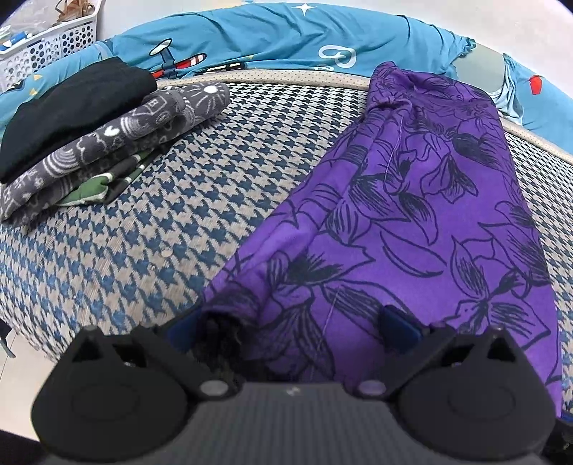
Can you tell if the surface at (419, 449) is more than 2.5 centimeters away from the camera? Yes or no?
Yes
